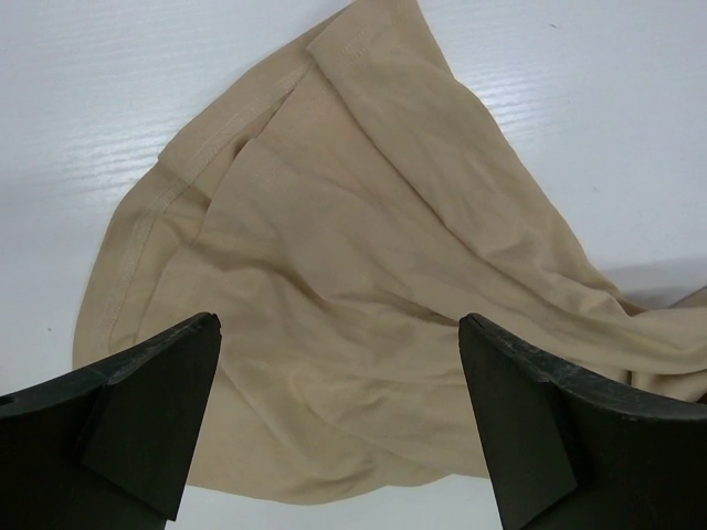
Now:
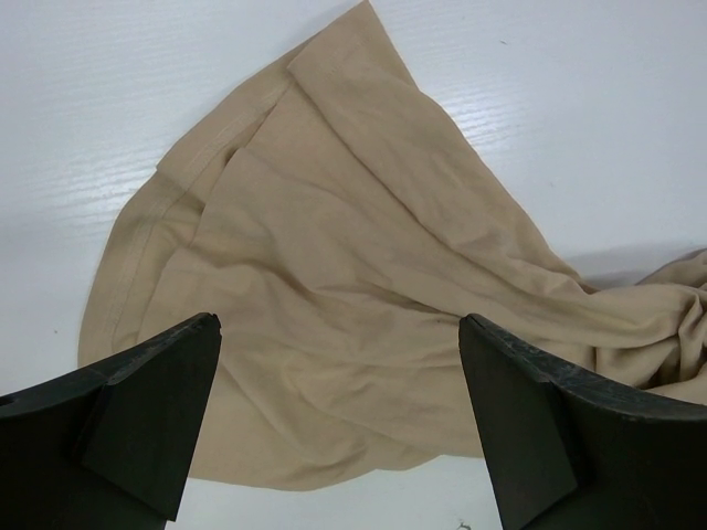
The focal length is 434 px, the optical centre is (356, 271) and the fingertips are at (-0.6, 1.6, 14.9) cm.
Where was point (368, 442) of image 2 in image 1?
[378, 458]
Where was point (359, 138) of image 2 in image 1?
[384, 131]
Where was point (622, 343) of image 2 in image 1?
[662, 369]
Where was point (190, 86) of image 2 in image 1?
[198, 66]
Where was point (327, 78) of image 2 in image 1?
[351, 61]
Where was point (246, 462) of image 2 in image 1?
[250, 472]
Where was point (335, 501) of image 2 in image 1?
[341, 515]
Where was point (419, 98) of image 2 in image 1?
[453, 88]
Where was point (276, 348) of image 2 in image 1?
[284, 357]
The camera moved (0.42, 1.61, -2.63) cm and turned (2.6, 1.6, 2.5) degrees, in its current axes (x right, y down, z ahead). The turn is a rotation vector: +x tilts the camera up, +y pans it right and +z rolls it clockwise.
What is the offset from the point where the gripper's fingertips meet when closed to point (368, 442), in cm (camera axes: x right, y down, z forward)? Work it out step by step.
Match in image 1: (378, 458)
Lens distortion: small
Without the rotation = (378, 458) rotated by (-2.6, -1.6, -2.5) degrees = (375, 481)
Disparity in y = 481 - 442 = 39 px
Pixels from centre = 481 - 271 = 210 px
Depth = (focal length × move down - pixels from centre × move ahead) / disparity = (434 × 1.61 - 210 × (-2.63)) / 39 = (698.74 - (-552.3)) / 39 = 1251.04 / 39 = 32.1 cm
Right of the camera = (x - centre x) × depth / focal length = (368 - 356) × 32.1 / 434 = 0.9 cm
Down from the camera = (y - centre y) × depth / focal length = (442 - 271) × 32.1 / 434 = 12.6 cm
From the fingertips = (right, down, depth) - fingertips = (0.9, 12.6, 32.1) - (-0.6, 1.6, 14.9) = (1.5, 11.0, 17.2) cm
Between the fingers? no
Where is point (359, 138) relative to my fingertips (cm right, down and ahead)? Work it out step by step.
Match in image 1: (384, 131)
Lens distortion: small
Without the rotation = (384, 131) rotated by (-2.6, -1.6, -2.5) degrees = (366, 152)
Disparity in y = 152 - 138 = 14 px
Pixels from centre = 152 - 271 = -119 px
Depth = (focal length × move down - pixels from centre × move ahead) / disparity = (434 × 1.61 - (-119) × (-2.63)) / 14 = (698.74 - 312.97) / 14 = 385.77 / 14 = 27.6 cm
Right of the camera = (x - centre x) × depth / focal length = (359 - 356) × 27.6 / 434 = 0.2 cm
Down from the camera = (y - centre y) × depth / focal length = (138 - 271) × 27.6 / 434 = -8.5 cm
From the fingertips = (right, down, depth) - fingertips = (0.2, -8.5, 27.6) - (-0.6, 1.6, 14.9) = (0.8, -10.1, 12.7) cm
Between the fingers? no
